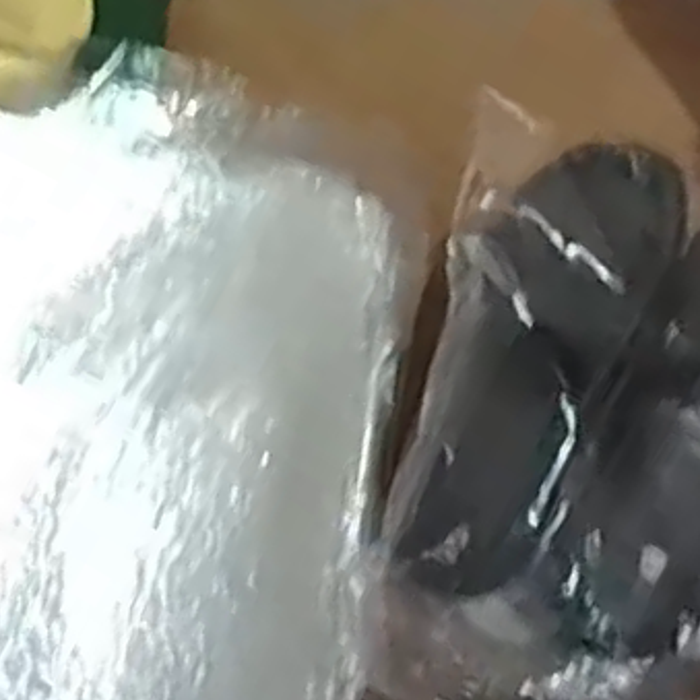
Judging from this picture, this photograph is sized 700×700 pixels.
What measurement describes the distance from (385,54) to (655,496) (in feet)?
1.126

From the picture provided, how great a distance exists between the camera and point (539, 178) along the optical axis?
27.55 inches

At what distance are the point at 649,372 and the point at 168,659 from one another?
322 mm

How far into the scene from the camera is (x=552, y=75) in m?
0.783

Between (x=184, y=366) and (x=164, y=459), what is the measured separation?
0.059m

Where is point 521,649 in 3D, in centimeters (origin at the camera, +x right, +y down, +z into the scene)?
(9.7, 17.1, 69.2)

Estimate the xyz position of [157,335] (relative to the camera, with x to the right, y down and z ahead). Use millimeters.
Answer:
(-122, -9, 719)

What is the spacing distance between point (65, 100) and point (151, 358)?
0.623 feet

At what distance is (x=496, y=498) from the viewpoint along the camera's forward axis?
0.661 metres

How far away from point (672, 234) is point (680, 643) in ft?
0.735

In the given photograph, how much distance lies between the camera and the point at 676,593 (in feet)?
2.184

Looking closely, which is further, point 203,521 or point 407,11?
point 407,11

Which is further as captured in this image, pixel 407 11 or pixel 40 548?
pixel 407 11

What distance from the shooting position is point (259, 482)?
0.708m

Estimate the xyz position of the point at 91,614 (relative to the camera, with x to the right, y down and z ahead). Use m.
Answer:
(-0.154, 0.157, 0.682)

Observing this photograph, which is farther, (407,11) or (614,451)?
(407,11)

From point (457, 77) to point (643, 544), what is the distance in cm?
32.9

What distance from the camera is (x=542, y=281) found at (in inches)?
26.74

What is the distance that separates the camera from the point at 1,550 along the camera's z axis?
2.210ft

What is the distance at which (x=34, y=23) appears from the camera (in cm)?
73.6

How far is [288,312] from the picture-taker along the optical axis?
2.401ft
